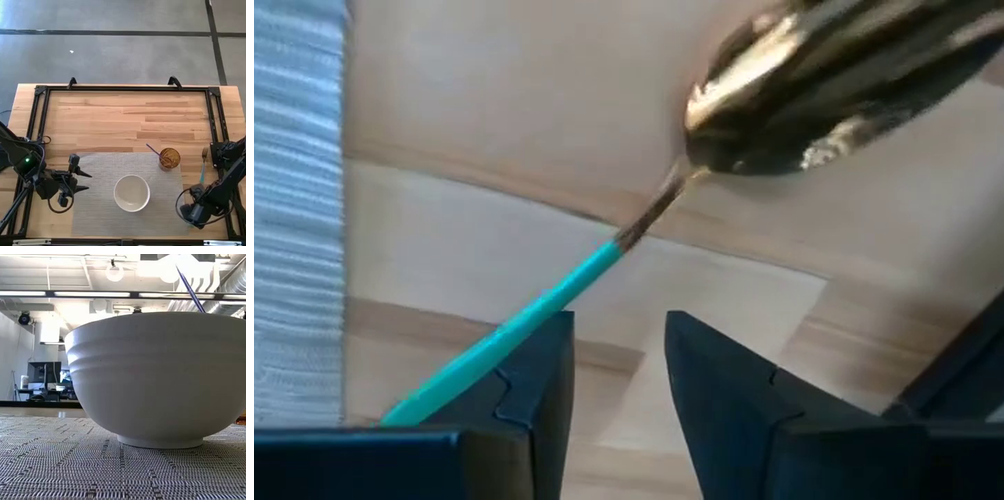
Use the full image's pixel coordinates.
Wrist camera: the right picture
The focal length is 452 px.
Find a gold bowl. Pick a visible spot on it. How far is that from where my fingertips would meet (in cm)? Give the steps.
Where the fingertips would meet: at (624, 327), depth: about 10.9 cm
Gold bowl: at (826, 84), depth: about 7.9 cm
Ahead = object depth - fingertip depth = 7.9 - 10.9 = -3.0 cm
Right of the fingertips: about 3.3 cm
Down from the fingertips: about -4.8 cm
Distance = sqrt(ahead^2 + right^2 + down^2) = sqrt((-3.0)^2 + 3.3^2 + (-4.8)^2) = 6.6 cm
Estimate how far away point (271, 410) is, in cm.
12.9
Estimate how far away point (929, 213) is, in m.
0.101
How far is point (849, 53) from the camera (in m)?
0.077
